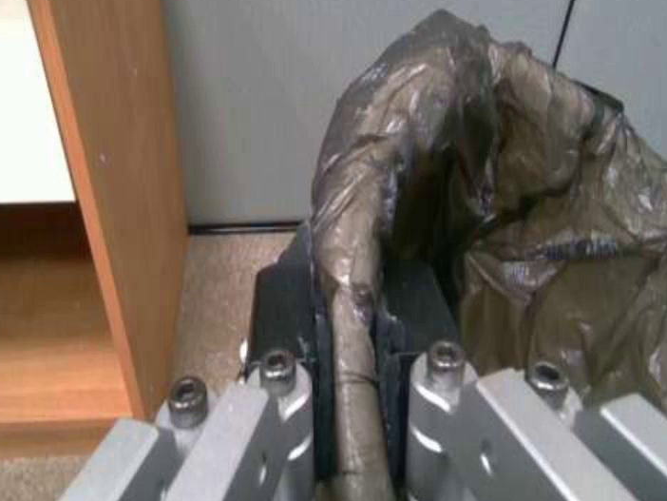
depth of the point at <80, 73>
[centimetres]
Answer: 30.7 cm
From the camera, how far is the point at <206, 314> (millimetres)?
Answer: 654 mm
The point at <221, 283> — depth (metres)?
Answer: 0.695 m
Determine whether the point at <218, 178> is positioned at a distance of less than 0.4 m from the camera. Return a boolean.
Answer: False
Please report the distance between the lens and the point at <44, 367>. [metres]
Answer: 0.502 m
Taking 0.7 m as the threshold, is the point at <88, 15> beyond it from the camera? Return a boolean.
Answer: False
